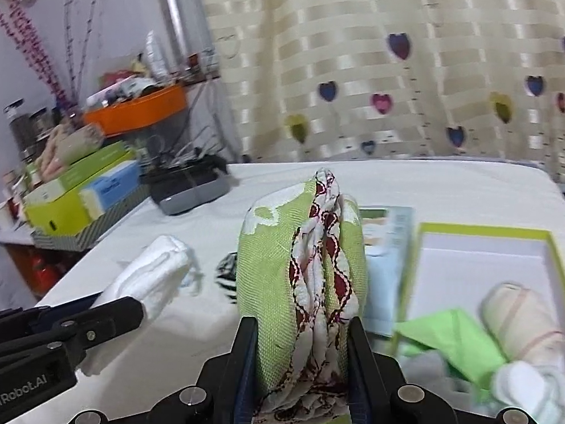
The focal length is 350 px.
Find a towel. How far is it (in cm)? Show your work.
Position in the image: (300, 278)
Endpoints: (238, 306), (366, 291)
Size in the image = √((366 - 238)² + (306 - 291)²) = 129 px
True size ≈ 4.5 cm
Distance from the camera = focal length × true size / size in the image = 350 × 4.5 / 129 = 12.2 cm
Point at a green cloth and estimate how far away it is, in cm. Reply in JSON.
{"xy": [452, 331], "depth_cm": 26.1}
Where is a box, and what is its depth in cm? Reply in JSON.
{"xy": [88, 166], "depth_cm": 65.9}
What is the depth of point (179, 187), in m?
0.579
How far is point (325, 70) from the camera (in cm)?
69.4
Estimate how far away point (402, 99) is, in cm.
72.2
